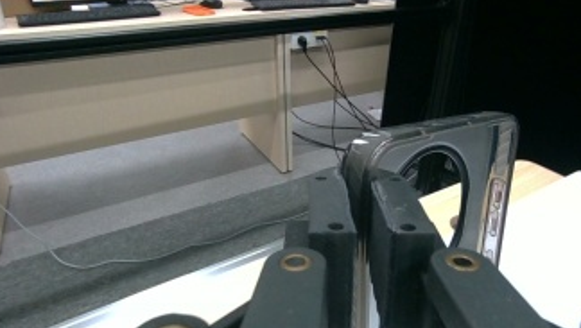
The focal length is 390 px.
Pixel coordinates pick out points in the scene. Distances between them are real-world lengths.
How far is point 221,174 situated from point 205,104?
450 millimetres

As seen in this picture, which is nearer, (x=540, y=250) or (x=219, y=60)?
(x=540, y=250)

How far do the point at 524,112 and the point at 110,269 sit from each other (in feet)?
5.003

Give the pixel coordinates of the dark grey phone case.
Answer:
(483, 174)

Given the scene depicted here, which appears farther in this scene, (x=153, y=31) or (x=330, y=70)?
(x=330, y=70)

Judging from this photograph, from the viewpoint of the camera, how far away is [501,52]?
1243mm

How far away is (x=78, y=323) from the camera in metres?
1.205

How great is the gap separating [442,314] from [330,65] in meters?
1.719

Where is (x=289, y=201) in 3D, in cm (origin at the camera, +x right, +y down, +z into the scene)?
(-0.1, 16.7, 172.6)

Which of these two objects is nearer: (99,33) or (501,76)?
(99,33)

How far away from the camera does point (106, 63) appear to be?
137.9cm

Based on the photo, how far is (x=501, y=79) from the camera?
126.8 centimetres

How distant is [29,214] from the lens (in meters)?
1.739

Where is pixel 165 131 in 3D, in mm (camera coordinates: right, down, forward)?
(-493, -128, 1591)

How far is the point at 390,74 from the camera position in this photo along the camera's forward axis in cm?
149.5

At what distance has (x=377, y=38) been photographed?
1.762m

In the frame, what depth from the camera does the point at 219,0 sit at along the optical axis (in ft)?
5.340

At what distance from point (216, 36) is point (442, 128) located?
3.287 feet
